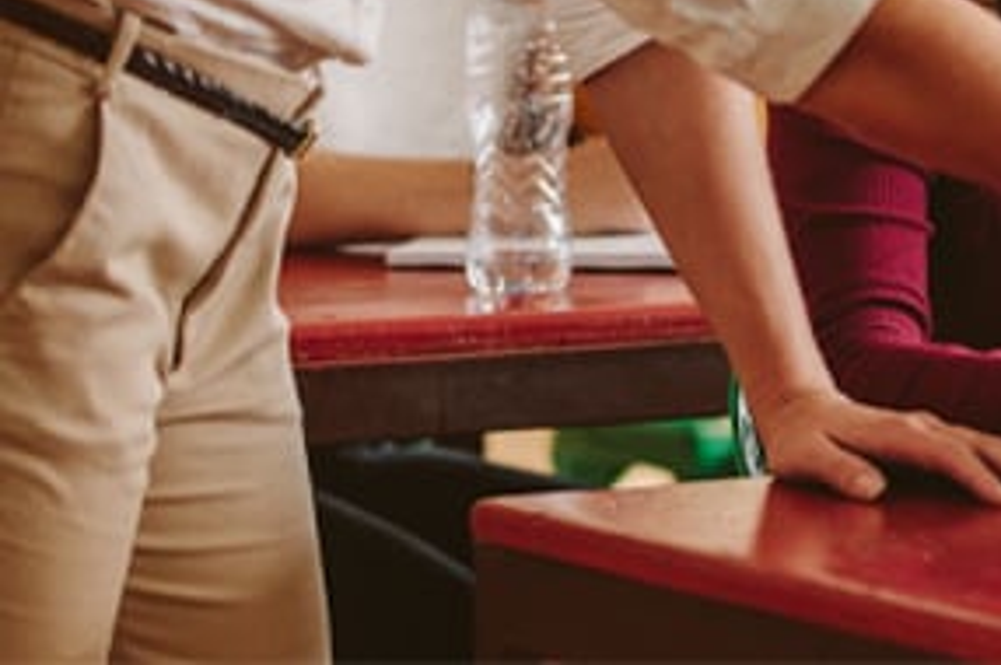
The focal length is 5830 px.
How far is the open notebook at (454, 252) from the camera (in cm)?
402.2
